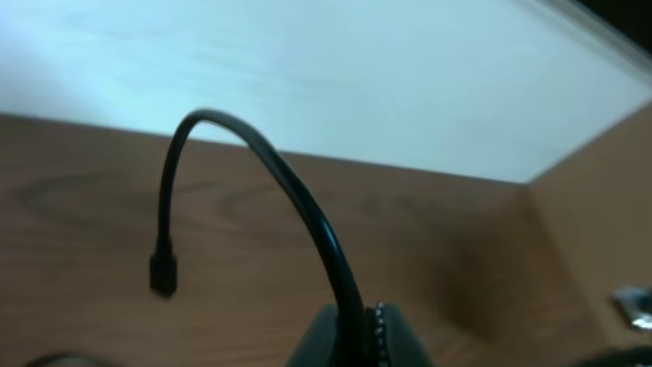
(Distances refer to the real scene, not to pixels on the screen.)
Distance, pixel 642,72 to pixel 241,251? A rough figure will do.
0.78 m.

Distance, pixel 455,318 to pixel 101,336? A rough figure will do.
0.49 m.

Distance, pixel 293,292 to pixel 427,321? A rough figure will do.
0.22 m.

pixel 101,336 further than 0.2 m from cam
Yes.

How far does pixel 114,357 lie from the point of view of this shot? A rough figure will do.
0.40 m.

